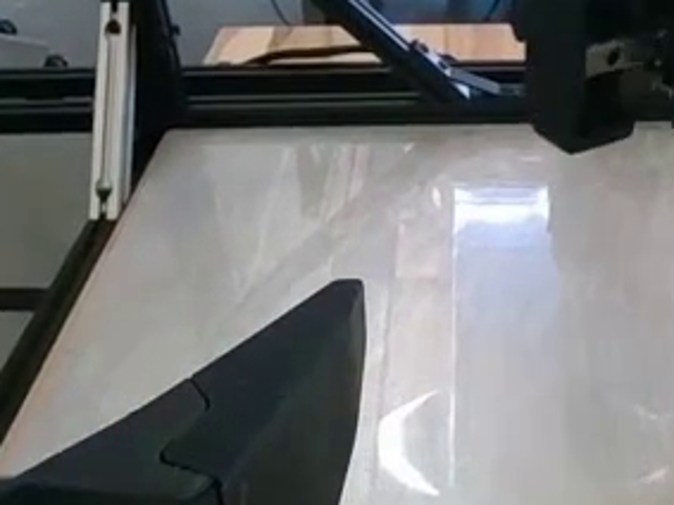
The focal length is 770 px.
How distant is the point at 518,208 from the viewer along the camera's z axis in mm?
510

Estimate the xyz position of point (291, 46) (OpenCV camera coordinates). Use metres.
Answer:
(-0.039, -0.187, 0.708)

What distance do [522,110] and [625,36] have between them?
37.2cm

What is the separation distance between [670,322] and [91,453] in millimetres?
407

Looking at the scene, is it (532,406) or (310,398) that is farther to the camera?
(532,406)

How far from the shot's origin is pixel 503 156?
55.9 cm

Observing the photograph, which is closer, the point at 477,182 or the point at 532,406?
the point at 532,406

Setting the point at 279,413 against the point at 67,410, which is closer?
the point at 279,413

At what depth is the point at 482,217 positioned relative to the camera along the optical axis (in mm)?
505

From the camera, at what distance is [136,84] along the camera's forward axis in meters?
0.60

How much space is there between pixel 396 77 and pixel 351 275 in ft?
0.67

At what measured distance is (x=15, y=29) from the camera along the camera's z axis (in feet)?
8.69

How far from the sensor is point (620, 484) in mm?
349

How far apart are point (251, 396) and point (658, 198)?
485mm

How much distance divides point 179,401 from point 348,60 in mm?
596

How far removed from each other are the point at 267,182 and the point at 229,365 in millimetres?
484

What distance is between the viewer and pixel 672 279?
44.2 centimetres

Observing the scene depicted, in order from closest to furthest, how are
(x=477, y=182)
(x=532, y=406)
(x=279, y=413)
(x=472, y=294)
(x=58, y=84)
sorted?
(x=279, y=413) → (x=532, y=406) → (x=472, y=294) → (x=477, y=182) → (x=58, y=84)

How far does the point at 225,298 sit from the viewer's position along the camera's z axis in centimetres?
47.5

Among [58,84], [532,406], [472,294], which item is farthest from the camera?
[58,84]

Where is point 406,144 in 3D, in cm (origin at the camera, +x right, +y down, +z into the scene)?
(5.3, -8.2, 58.2)

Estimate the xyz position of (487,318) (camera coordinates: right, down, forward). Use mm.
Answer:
(86, 37, 438)

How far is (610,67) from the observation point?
0.728 ft
